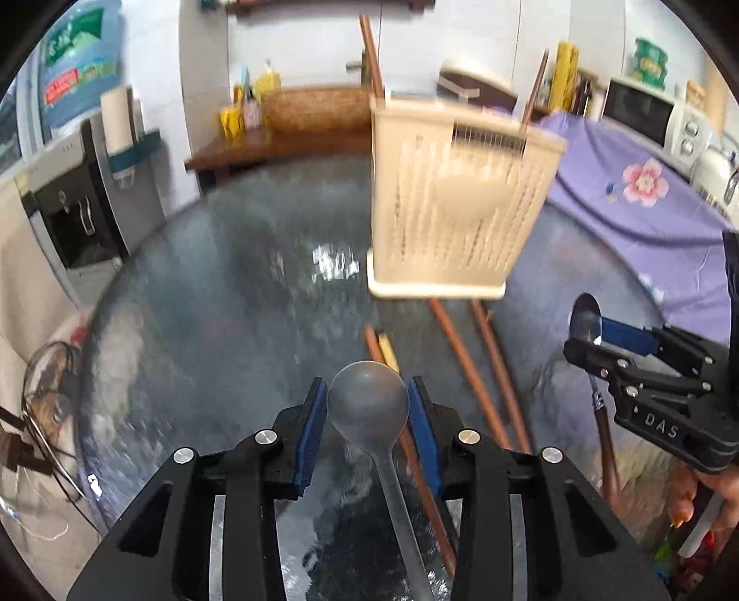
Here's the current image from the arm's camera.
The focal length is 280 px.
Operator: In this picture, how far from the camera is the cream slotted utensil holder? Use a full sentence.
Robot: The distance between the lens and the cream slotted utensil holder is 7.1in.
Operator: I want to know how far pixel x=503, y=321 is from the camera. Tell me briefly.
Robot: The depth at pixel x=503, y=321 is 9.2in.
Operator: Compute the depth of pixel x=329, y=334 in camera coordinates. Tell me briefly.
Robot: Pixel x=329, y=334 is at a depth of 8.5in.
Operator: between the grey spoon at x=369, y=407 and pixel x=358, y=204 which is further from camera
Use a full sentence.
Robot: Between the grey spoon at x=369, y=407 and pixel x=358, y=204, the greater distance from the camera belongs to pixel x=358, y=204.
